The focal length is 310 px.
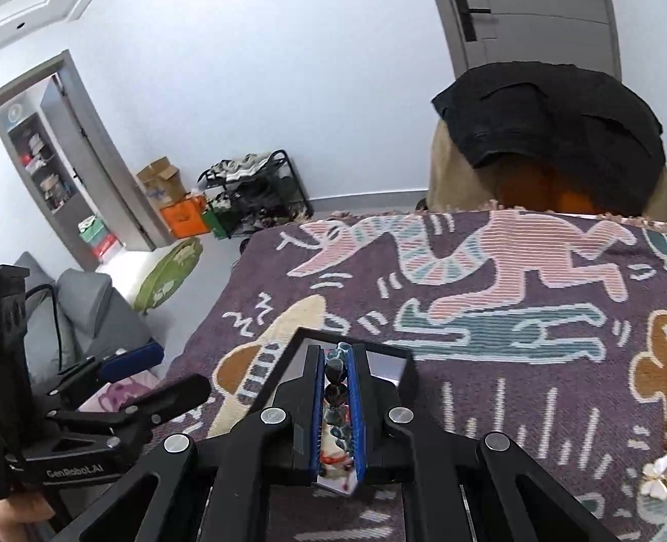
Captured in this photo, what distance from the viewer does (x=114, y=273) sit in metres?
2.620

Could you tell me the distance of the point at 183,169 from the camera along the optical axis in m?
2.147

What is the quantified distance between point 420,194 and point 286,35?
45.38 inches

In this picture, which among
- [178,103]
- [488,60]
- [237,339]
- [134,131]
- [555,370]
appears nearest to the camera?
[555,370]

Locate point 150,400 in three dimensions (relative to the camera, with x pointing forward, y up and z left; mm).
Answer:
(130, -65, 93)

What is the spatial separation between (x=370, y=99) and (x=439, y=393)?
1.527m

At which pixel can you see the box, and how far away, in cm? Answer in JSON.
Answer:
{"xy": [405, 374], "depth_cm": 20.9}

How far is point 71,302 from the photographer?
1220 mm

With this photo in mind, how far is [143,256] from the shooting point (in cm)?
259.0

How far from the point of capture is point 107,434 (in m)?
0.103

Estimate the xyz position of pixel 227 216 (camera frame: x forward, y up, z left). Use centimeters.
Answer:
(209.5, 38.5, 74.1)

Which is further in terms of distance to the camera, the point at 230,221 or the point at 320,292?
the point at 230,221

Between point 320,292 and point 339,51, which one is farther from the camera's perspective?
point 339,51

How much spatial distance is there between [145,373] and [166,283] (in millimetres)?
932

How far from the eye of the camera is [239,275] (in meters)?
0.451

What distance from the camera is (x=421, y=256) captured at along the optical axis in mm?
373

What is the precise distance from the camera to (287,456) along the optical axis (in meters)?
0.065

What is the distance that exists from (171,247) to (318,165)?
5.084 feet

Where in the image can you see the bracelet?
(335, 384)
